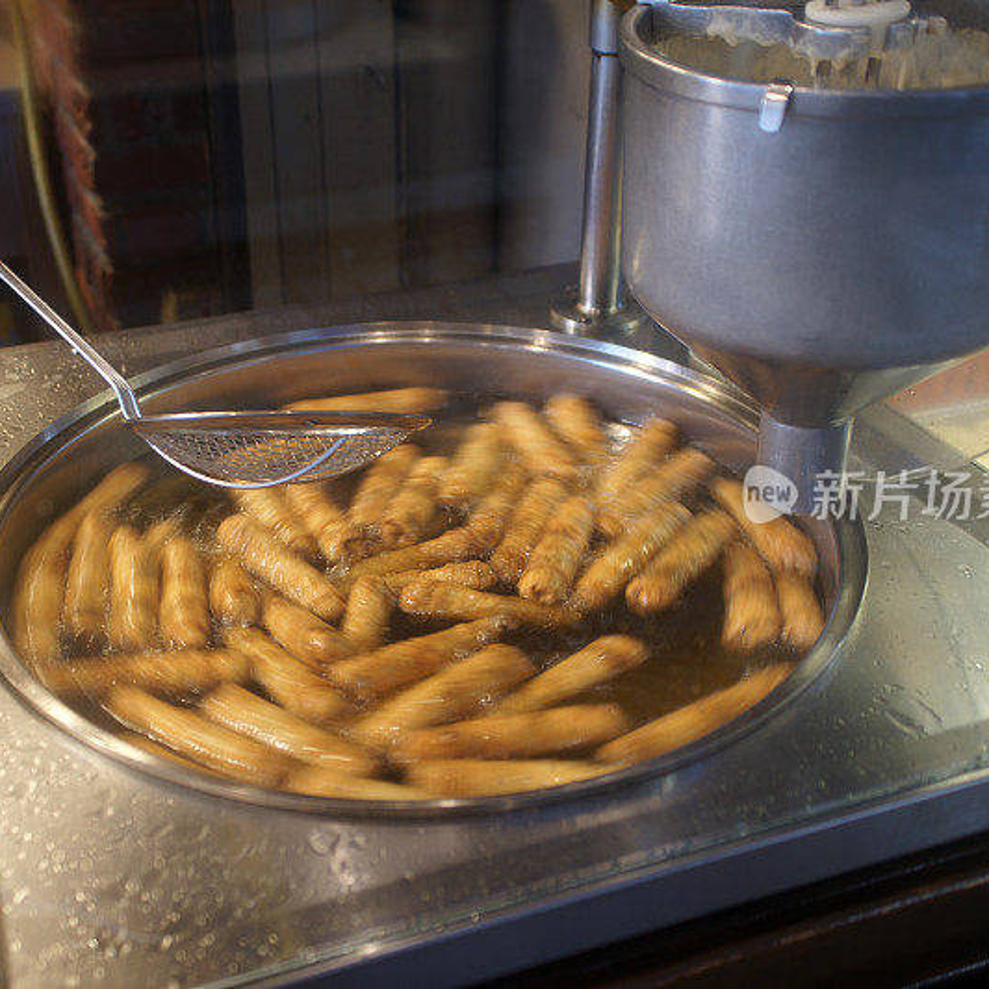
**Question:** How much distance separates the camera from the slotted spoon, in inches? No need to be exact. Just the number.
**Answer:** 38

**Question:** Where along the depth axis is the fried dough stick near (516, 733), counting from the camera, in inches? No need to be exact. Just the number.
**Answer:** 33

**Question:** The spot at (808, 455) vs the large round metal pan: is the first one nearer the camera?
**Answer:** Yes

